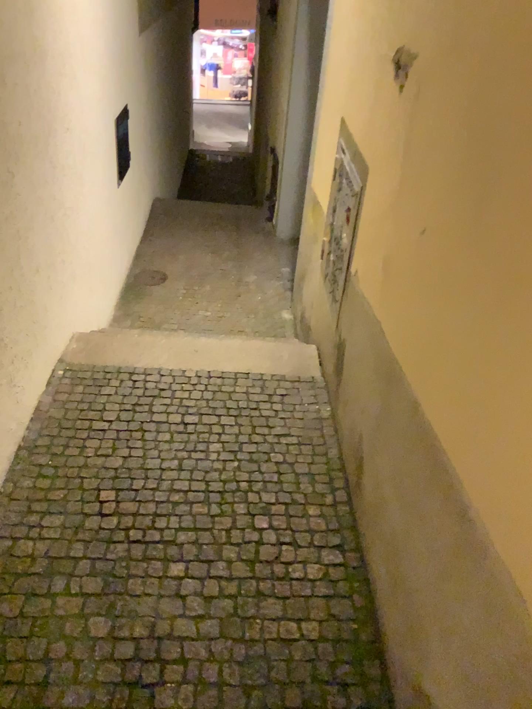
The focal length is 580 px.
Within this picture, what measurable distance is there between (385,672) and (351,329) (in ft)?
4.21

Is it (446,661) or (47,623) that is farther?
(47,623)

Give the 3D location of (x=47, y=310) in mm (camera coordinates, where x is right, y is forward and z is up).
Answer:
(-1006, 2699, 169)

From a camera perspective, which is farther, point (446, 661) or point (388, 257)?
point (388, 257)

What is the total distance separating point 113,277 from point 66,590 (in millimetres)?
3103

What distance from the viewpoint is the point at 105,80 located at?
3.87 metres

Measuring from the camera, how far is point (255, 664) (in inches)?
68.5

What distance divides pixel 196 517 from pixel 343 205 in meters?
1.59

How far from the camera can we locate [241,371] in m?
3.12

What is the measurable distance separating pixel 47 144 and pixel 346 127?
1366mm

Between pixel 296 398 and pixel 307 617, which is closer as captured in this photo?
pixel 307 617

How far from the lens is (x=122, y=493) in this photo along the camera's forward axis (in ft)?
7.46

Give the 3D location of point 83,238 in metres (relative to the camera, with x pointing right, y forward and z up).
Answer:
(-1.06, 3.40, 0.63)

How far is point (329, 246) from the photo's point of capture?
3.21m

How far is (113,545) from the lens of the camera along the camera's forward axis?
6.75ft

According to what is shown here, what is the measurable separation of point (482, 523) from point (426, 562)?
35 cm

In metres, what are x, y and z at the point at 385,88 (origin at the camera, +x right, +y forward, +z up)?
(0.43, 2.08, 0.92)

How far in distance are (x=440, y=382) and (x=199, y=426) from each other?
1.47 meters

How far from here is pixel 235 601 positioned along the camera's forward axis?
191cm

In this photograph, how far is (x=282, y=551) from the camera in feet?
6.88

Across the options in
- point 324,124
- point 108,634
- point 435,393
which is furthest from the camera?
point 324,124

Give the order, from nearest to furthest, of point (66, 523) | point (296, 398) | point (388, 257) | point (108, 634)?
point (108, 634), point (388, 257), point (66, 523), point (296, 398)

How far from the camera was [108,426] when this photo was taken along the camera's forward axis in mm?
2613
